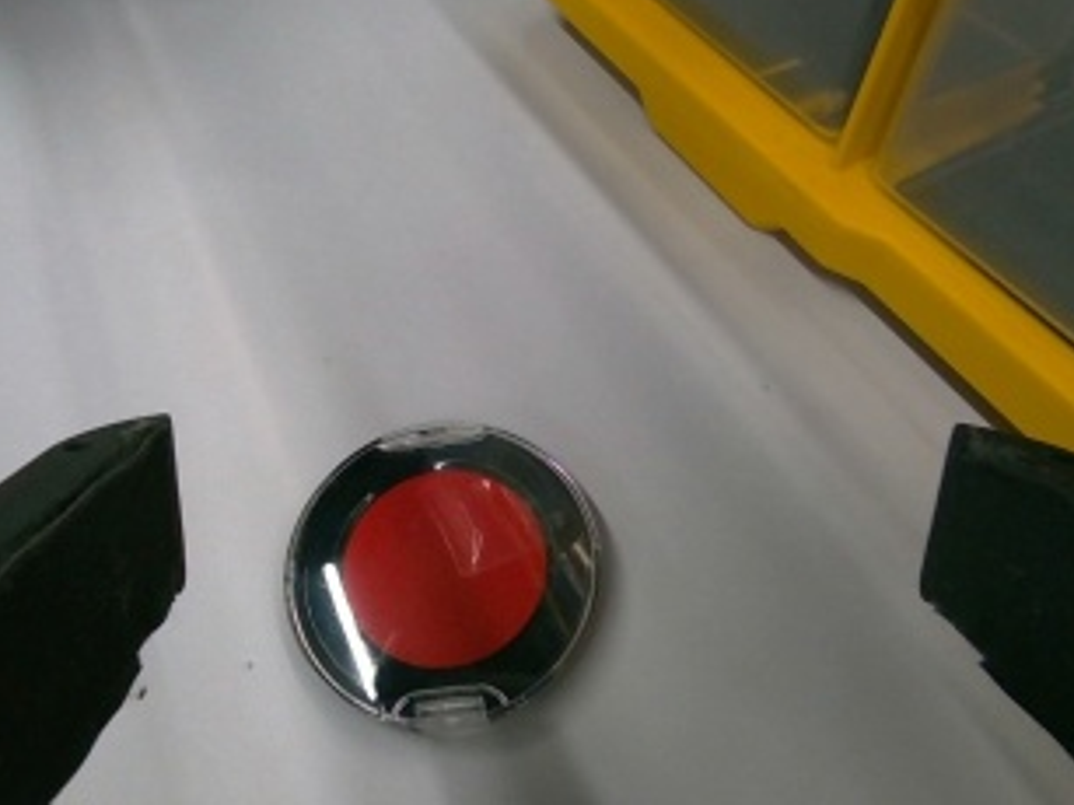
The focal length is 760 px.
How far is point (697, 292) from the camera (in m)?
0.190
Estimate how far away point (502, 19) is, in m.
0.264
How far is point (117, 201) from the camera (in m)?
0.227
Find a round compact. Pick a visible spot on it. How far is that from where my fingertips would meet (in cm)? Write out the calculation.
Where the fingertips would meet: at (534, 429), depth ≈ 11.2 cm
Round compact: at (442, 561), depth ≈ 14.9 cm
Forward = object depth - fingertip depth = 14.9 - 11.2 = 3.7 cm
Right of the fingertips ≈ -1.5 cm
Down from the fingertips ≈ 2.8 cm
Distance = √(forward² + right² + down²) = √(3.7² + (-1.5)² + 2.8²) = 4.9 cm
